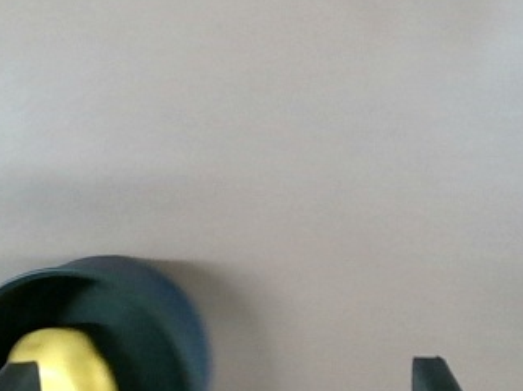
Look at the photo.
(1) Please state the horizontal and vertical adjustment that aligns the gripper's axis with the potato at 70,390. (Unit: cm) Just the number. Positive means left and down.
Solution: (+12.6, +14.7)
(2) i need the depth for the potato at 70,390
(Unit: cm) Just the number.
Solution: 43.8
